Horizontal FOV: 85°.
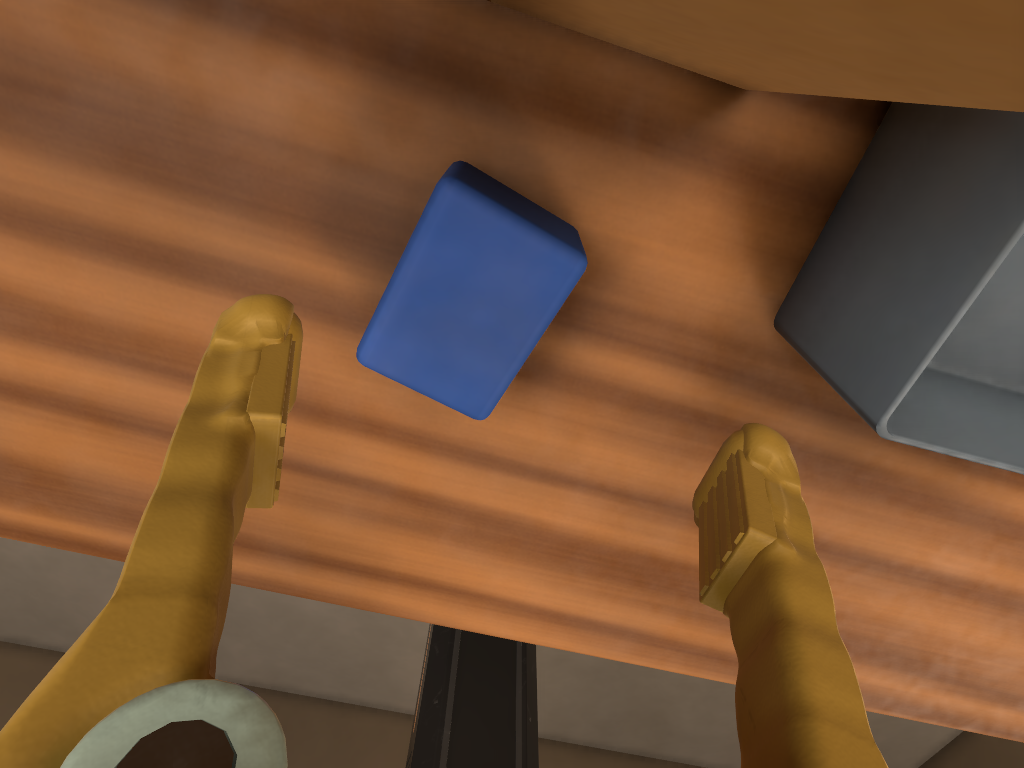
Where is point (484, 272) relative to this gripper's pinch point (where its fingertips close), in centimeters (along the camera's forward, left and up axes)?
(4.5, 0.9, 4.3)

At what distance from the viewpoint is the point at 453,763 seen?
48.6 cm

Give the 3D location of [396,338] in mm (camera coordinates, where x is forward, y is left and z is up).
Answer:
(192, 40, 16)

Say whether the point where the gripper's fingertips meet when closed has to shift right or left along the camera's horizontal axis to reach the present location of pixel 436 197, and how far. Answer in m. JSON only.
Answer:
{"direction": "left", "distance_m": 0.024}

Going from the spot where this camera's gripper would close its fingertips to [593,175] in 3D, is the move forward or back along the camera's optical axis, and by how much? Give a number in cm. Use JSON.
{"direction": "forward", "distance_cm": 6.9}

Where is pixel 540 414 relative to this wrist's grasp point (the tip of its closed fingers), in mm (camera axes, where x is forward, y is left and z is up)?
(121, -13, -8)

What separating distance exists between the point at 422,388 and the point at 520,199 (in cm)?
7.6

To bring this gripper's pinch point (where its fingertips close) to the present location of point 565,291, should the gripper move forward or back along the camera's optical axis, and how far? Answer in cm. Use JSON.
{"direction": "forward", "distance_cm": 4.8}

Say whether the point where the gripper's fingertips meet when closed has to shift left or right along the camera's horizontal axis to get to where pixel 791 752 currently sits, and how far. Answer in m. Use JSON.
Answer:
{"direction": "right", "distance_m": 0.035}

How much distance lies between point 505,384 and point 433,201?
0.068 meters

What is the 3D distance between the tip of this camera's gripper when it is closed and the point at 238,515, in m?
0.066

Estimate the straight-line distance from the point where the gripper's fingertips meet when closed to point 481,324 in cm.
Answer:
6.1

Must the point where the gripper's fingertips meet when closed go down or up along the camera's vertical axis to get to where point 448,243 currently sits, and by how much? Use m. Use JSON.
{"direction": "up", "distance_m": 0.051}

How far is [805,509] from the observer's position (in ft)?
0.382

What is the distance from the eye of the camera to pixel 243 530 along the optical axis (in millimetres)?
295

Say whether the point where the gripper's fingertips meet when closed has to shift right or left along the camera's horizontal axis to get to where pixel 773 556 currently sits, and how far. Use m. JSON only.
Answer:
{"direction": "right", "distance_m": 0.047}

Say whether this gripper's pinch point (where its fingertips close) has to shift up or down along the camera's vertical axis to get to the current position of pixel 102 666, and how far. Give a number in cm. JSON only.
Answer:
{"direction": "down", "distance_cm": 2.1}

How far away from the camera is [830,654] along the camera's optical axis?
0.273ft

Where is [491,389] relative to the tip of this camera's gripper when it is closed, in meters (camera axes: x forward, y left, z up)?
(0.066, 0.008, 0.005)

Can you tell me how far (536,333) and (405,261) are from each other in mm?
50
